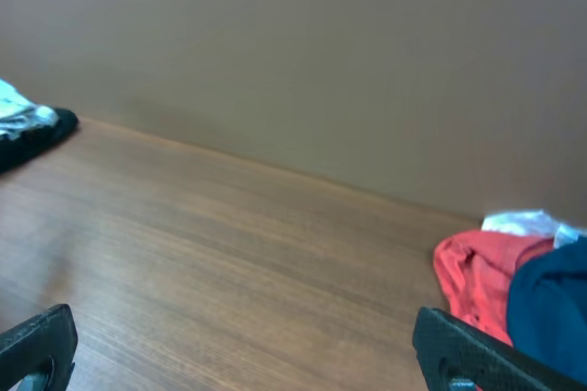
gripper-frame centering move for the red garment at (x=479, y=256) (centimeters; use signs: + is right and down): (28.1, 18.1)
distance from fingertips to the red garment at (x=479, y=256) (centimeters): 44.6
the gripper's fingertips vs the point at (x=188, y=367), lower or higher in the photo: higher
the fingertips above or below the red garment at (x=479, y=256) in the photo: below
